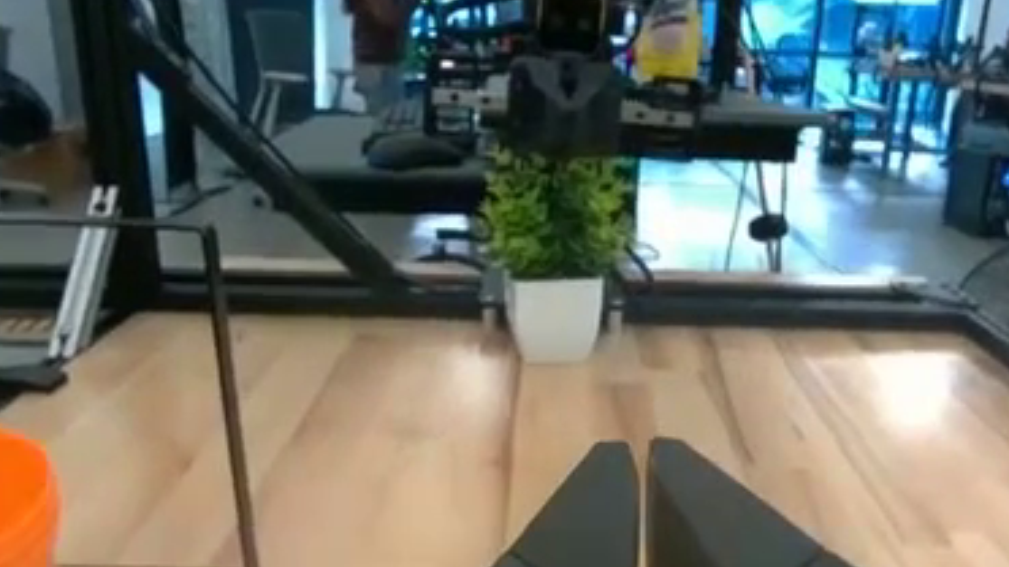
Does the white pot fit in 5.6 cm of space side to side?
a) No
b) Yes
a) No
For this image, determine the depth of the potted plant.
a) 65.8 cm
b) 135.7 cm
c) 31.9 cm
a) 65.8 cm
